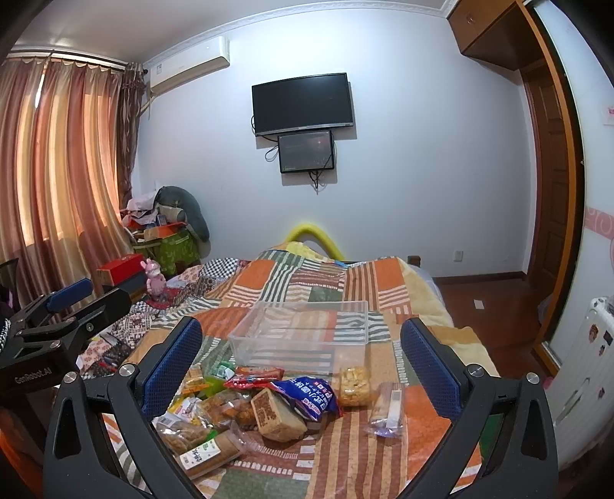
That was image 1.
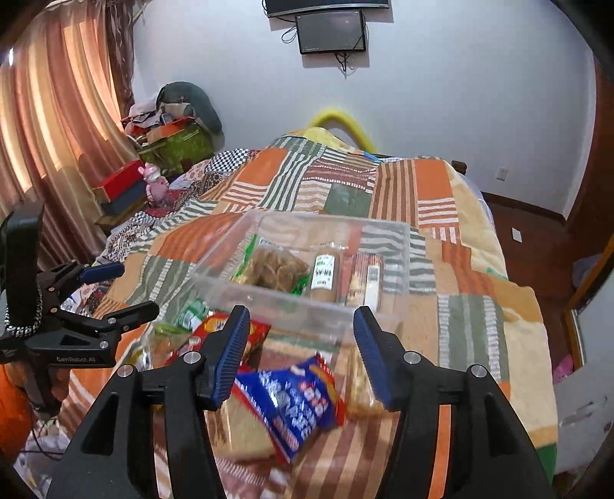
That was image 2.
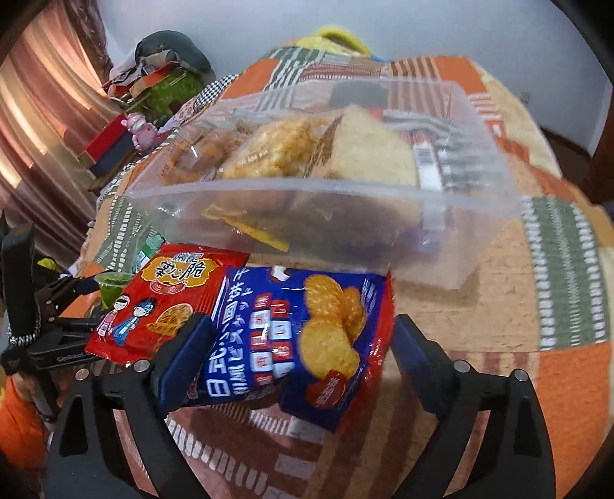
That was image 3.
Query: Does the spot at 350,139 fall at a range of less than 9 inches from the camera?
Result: Yes
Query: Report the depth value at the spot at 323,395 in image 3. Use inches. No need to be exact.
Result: 3 inches
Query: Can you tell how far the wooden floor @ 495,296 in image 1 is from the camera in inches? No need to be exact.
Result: 57 inches
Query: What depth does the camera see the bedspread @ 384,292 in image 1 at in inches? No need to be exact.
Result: 30 inches
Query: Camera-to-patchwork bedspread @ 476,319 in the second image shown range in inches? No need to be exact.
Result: 9 inches
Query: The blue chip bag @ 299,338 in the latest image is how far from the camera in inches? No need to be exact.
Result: 3 inches
